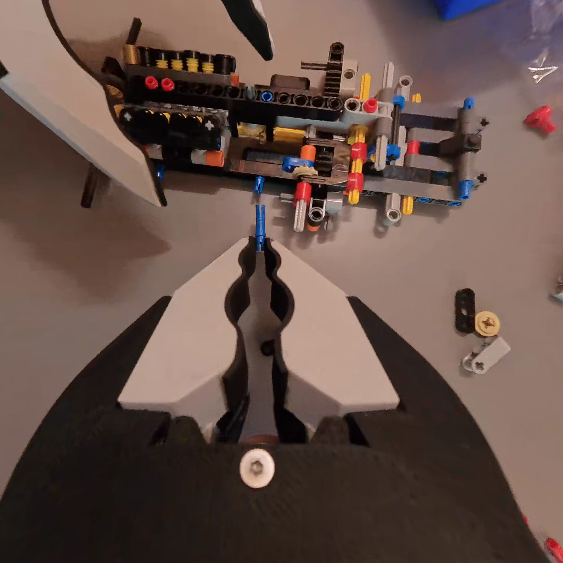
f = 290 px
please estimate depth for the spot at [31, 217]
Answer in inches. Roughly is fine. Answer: 6
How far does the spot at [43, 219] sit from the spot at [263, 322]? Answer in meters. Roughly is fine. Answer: 0.14
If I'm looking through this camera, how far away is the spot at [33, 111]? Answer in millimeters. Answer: 86
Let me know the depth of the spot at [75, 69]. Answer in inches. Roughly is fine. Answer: 3
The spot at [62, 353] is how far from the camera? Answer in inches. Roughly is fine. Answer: 6
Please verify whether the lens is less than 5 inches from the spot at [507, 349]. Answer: No
